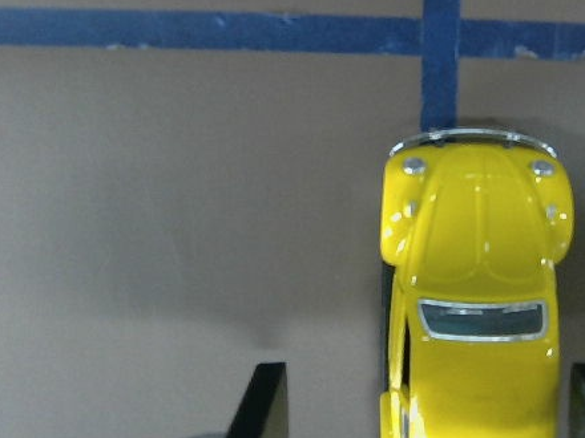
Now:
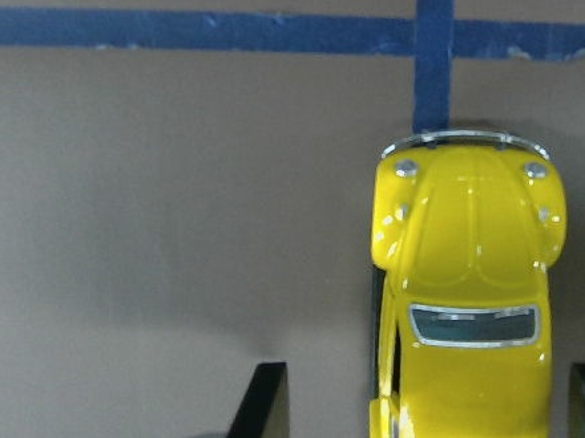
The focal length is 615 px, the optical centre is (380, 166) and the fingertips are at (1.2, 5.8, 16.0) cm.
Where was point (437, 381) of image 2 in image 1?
[446, 374]
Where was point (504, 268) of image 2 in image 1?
[512, 265]
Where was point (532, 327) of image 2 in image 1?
[540, 322]
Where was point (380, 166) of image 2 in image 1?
[389, 164]
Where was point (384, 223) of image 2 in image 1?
[393, 220]
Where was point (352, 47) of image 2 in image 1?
[360, 46]
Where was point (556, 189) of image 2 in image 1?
[563, 186]
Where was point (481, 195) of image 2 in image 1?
[489, 193]
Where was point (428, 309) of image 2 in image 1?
[437, 304]
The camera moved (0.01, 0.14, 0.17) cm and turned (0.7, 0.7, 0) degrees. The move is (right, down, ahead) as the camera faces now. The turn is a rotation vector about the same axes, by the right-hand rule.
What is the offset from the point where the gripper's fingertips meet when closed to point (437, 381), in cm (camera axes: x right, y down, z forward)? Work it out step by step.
Match in image 1: (446, 374)
Lens distortion: small
Corrected for the turn = (446, 374) rotated by (-0.7, -0.7, 0) degrees = (439, 382)
Parallax in x = 439 - 437 = 2 px, too small to triangulate
Depth by eye ~ 13.8 cm
Right of the camera = (x - centre x) * depth / focal length = (437 - 380) * 13.8 / 615 = 1.3 cm
Down from the camera = (y - centre y) * depth / focal length = (381 - 166) * 13.8 / 615 = 4.8 cm
Offset = (right, down, depth) - fingertips = (1.3, 4.8, 13.8) - (1.2, 5.8, 16.0) = (0.1, -1.0, -2.2) cm
Would the fingertips close on that exact spot? maybe
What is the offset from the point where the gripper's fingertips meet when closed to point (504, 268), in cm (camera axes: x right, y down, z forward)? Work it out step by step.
Match in image 1: (512, 265)
Lens distortion: small
Corrected for the turn = (512, 265) rotated by (-0.7, -0.7, 0) degrees = (504, 272)
Parallax in y = 272 - 268 = 4 px, too small to triangulate
Depth by eye ~ 14.5 cm
Right of the camera = (x - centre x) * depth / focal length = (504 - 380) * 14.5 / 615 = 2.9 cm
Down from the camera = (y - centre y) * depth / focal length = (268 - 166) * 14.5 / 615 = 2.4 cm
Offset = (right, down, depth) - fingertips = (2.9, 2.4, 14.5) - (1.2, 5.8, 16.0) = (1.7, -3.4, -1.5) cm
Would the fingertips close on that exact spot? no
